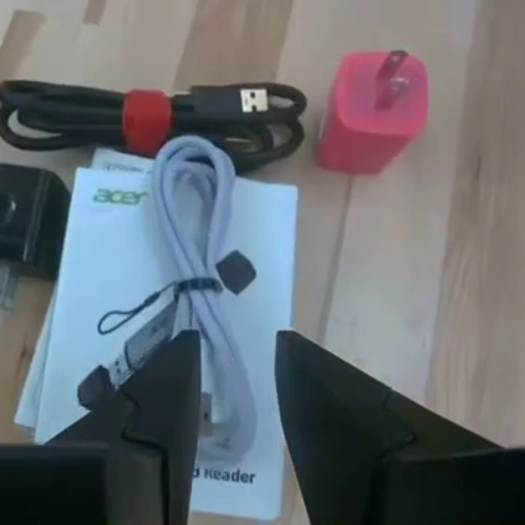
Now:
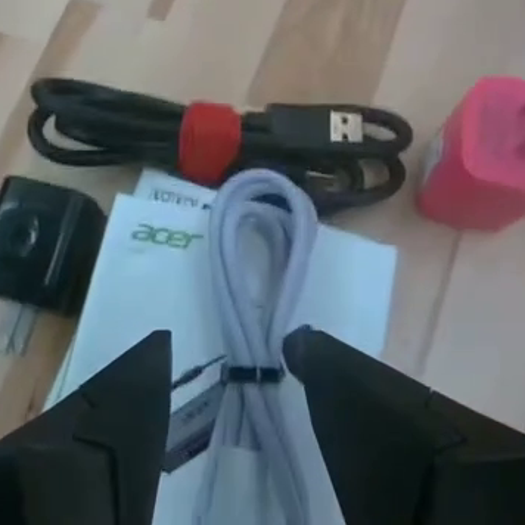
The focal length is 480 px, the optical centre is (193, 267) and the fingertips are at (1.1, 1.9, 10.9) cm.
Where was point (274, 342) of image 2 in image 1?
[210, 263]
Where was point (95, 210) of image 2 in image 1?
[59, 184]
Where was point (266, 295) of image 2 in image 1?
[201, 229]
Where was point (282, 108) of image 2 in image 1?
[202, 89]
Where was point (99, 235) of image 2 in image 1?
[66, 202]
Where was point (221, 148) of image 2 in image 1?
[157, 126]
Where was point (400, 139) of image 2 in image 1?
[297, 105]
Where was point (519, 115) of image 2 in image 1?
[376, 80]
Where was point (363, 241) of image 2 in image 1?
[272, 184]
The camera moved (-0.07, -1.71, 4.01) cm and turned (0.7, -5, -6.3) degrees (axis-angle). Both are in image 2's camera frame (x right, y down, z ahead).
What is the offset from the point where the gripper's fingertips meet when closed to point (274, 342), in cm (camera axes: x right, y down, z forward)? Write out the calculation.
Match in image 1: (210, 263)
Lens distortion: small
With the camera's turn undone = (210, 263) rotated by (-0.7, 5, 6.3) degrees = (252, 273)
Parallax in y = 273 − 342 = -69 px
Pixels from centre = 273 − 267 = 6 px
Depth = (focal length × move down − pixels from centre × move ahead) ÷ parallax = (480 × (-1.71) − 6 × 4.01) ÷ (-69) = (-820.8 − 24.06) ÷ (-69) = -844.86 ÷ (-69) = 12.2 cm
Right of the camera = (x − centre x) × depth ÷ focal length = (274 − 193) × 12.2 ÷ 480 = 2.1 cm
Down from the camera = (y − centre y) × depth ÷ focal length = (342 − 267) × 12.2 ÷ 480 = 1.9 cm
Offset = (right, down, depth) − fingertips = (2.1, 1.9, 12.2) − (1.1, 1.9, 10.9) = (1.0, 0.0, 1.3) cm
Is that point where the fingertips would close? maybe
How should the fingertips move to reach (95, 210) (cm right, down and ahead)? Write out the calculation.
Match in image 1: (59, 184)
Lens distortion: small
With the camera's turn undone = (59, 184) rotated by (-0.7, 5, 6.3) degrees = (113, 180)
Parallax in y = 180 − 210 = -30 px
Pixels from centre = 180 − 267 = -87 px
Depth = (focal length × move down − pixels from centre × move ahead) ÷ parallax = (480 × (-1.71) − (-87) × 4.01) ÷ (-30) = (-820.8 − (-348.87)) ÷ (-30) = -471.93 ÷ (-30) = 15.7 cm
Right of the camera = (x − centre x) × depth ÷ focal length = (95 − 193) × 15.7 ÷ 480 = -3.2 cm
Down from the camera = (y − centre y) × depth ÷ focal length = (210 − 267) × 15.7 ÷ 480 = -1.9 cm
Offset = (right, down, depth) − fingertips = (-3.2, -1.9, 15.7) − (1.1, 1.9, 10.9) = (-4.3, -3.8, 4.8) cm
Is that point where the fingertips would close? no
